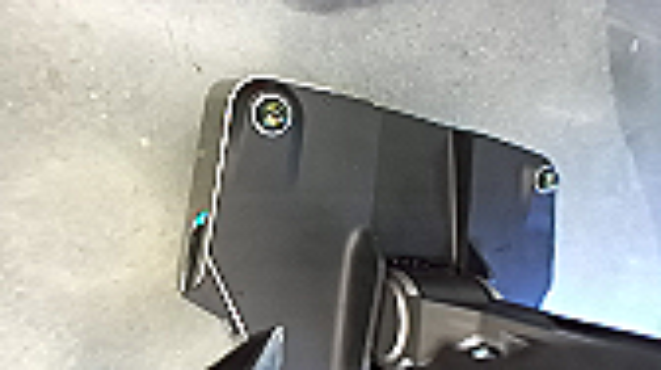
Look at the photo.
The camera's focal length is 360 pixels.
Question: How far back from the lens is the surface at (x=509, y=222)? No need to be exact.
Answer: Around 26 inches

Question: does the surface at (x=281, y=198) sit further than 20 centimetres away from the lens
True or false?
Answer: True

